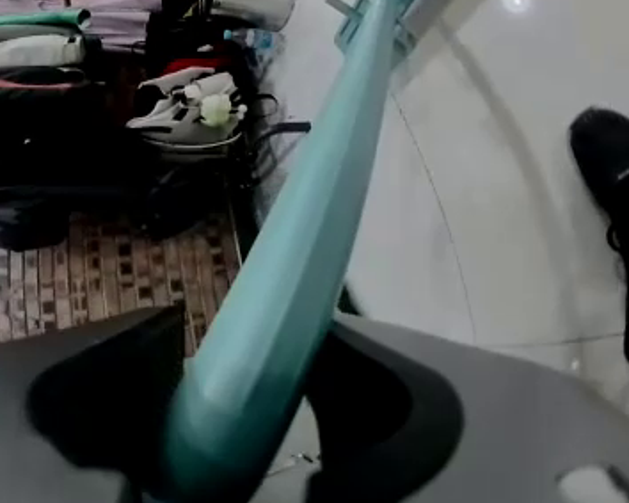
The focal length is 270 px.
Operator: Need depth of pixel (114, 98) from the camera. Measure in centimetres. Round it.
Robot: 81
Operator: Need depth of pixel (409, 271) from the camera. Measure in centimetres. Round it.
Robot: 58
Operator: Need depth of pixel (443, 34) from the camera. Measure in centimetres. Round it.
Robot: 39
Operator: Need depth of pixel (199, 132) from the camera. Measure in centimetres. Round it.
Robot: 71
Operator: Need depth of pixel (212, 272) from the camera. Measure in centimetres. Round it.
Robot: 99
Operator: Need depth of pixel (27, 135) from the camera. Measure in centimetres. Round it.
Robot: 42
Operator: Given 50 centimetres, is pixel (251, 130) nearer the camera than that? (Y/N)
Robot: N
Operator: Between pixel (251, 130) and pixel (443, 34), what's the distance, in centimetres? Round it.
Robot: 65
